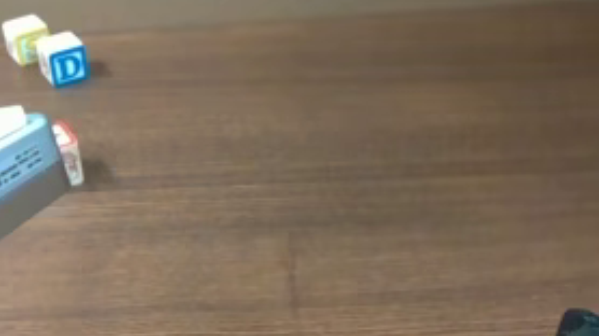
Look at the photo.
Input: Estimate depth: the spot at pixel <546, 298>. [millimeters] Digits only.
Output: 363
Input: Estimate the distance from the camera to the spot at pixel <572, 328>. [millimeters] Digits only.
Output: 98
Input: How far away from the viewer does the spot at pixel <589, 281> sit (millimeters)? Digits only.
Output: 374
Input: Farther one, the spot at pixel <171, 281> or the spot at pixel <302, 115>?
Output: spot at pixel <302, 115>
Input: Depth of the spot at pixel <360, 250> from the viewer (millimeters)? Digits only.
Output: 386
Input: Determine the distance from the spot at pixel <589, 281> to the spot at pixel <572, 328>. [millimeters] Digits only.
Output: 298
